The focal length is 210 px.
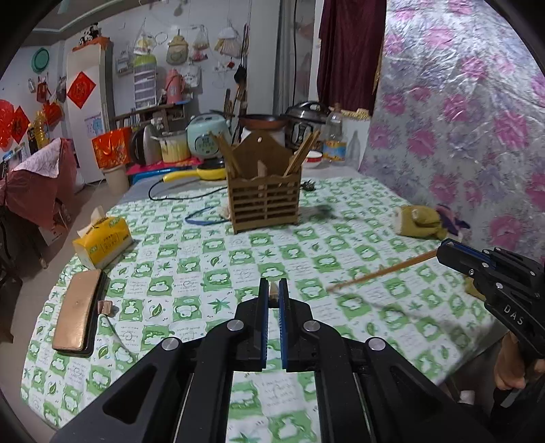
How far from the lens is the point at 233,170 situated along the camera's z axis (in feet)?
1.186

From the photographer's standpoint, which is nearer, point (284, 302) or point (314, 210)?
point (284, 302)

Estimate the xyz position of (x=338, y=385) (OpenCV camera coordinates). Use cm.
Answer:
(1.9, 4.6, 4.8)

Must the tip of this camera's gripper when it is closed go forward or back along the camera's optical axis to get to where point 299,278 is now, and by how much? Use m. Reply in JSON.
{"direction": "forward", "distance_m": 0.198}

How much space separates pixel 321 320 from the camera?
0.261 m

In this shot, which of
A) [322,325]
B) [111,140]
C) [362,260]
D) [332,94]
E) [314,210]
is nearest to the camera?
[322,325]

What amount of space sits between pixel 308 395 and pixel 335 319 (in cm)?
11.5

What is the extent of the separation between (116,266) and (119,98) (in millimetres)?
2554

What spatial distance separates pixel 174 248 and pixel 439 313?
0.495m

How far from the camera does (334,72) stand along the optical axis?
2.924ft

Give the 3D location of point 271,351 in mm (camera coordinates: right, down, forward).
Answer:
(-2, 142, 222)

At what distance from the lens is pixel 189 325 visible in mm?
245

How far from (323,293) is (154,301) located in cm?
25.8

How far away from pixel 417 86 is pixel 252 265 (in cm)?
78.0

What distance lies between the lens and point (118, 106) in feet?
5.348

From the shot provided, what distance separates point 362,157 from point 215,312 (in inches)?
37.94

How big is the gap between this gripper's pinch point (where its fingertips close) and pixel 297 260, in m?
0.239

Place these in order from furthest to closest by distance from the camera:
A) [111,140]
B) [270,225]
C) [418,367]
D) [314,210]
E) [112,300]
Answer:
1. [111,140]
2. [314,210]
3. [270,225]
4. [112,300]
5. [418,367]

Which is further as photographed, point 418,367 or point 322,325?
point 418,367

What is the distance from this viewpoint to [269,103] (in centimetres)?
207.8

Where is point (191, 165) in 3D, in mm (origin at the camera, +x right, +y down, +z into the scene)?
(-394, -320, 919)

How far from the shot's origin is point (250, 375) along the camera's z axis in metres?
0.193

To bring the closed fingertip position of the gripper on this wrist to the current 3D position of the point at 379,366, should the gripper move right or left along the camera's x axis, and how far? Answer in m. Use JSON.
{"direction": "right", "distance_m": 0.035}

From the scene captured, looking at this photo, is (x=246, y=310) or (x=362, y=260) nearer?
(x=246, y=310)

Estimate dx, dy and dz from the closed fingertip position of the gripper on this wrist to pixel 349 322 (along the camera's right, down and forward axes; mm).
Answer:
(104, 89, 124)

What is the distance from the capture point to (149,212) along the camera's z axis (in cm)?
51.4

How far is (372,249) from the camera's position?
385mm
